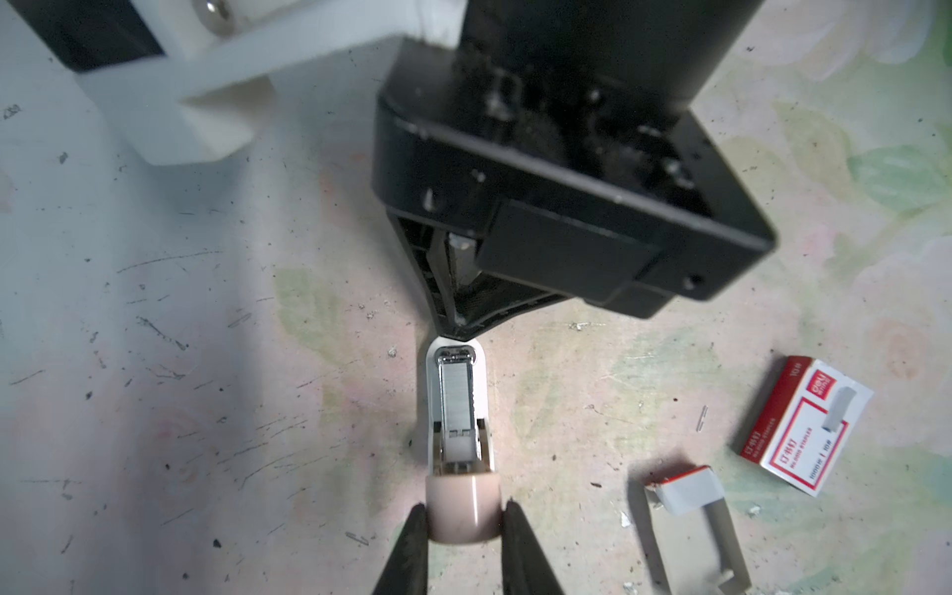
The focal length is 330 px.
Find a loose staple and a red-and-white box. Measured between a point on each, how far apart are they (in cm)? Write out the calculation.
Loose staple: at (702, 418), depth ≈ 16.2 cm
Red-and-white box: at (803, 428), depth ≈ 14.9 cm
Gap across the image ≈ 3.6 cm
Depth gap = 16.2 − 14.9 = 1.3 cm
Distance = √(gap across the image² + depth gap²) = √(3.6² + 1.3²) = 3.8 cm
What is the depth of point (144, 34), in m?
0.062
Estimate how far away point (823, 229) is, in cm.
16.1
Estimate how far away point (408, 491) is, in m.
0.163
